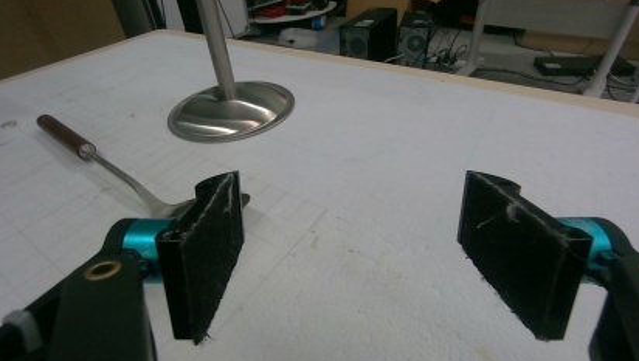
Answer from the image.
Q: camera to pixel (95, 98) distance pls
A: about 45.6 cm
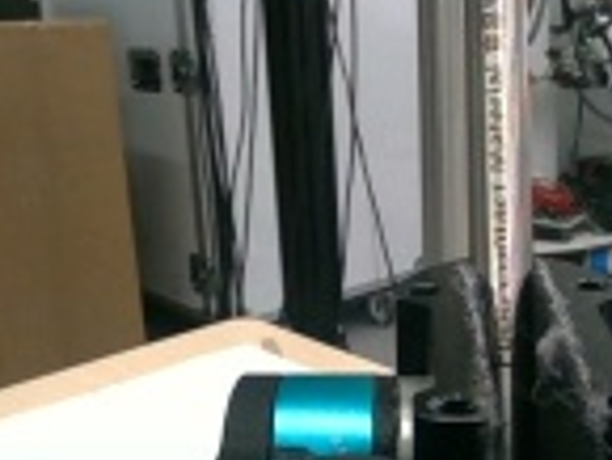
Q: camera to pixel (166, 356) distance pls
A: about 75.9 cm
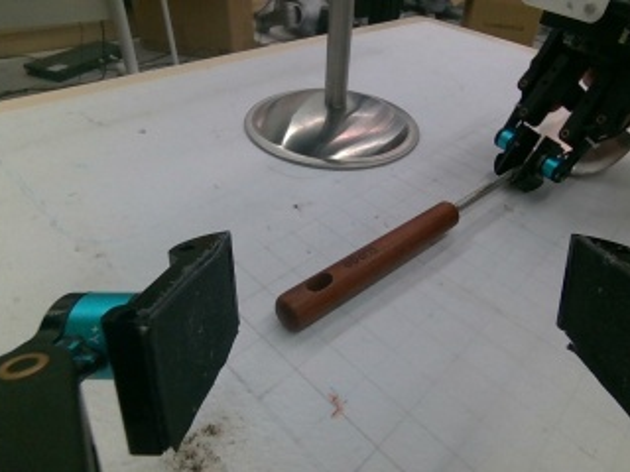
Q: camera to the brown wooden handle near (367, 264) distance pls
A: about 22.2 cm
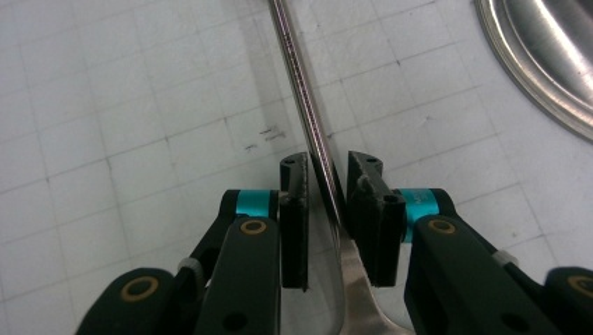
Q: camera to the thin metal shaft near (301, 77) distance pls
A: about 11.8 cm
